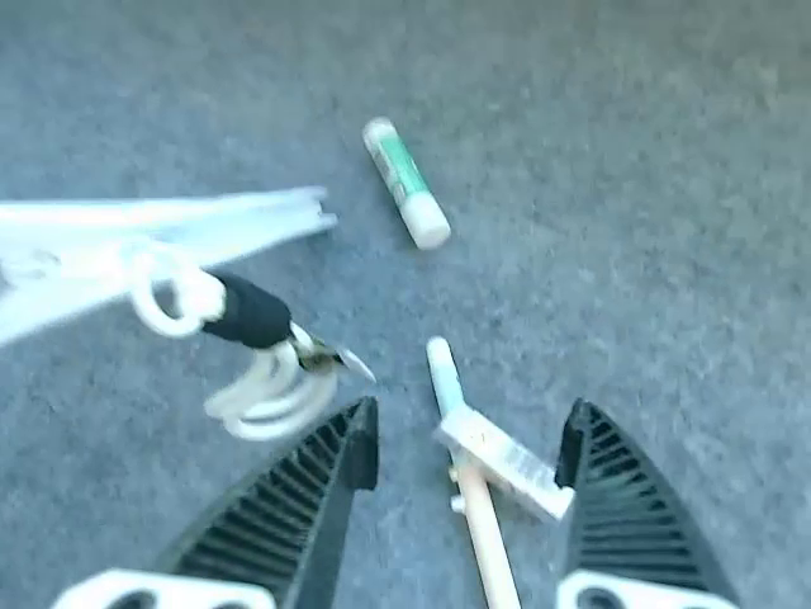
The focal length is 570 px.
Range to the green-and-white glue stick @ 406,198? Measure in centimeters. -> Looks like 29.8 centimeters.
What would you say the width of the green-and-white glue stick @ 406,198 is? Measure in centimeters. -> Roughly 1.9 centimeters.
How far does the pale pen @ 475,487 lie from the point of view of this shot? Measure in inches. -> About 9.4 inches from the camera.
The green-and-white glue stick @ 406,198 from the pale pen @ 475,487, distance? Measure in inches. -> Straight line: 5.8 inches.
